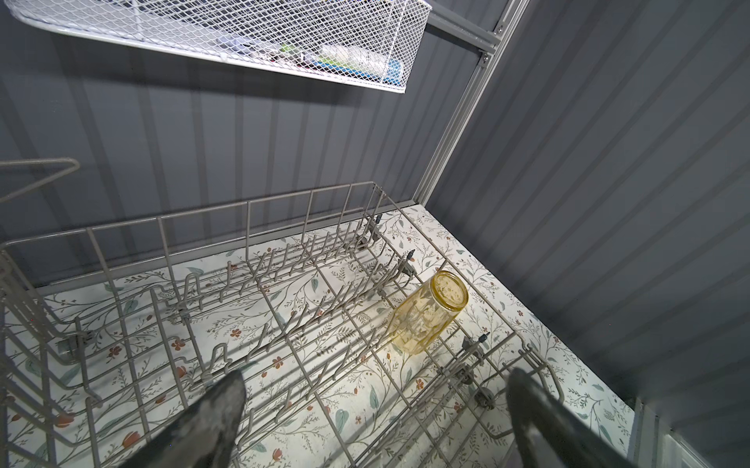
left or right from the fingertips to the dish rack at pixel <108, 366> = left
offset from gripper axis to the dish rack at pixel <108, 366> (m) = left 0.343; down 0.206
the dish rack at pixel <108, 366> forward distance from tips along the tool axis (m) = 0.166
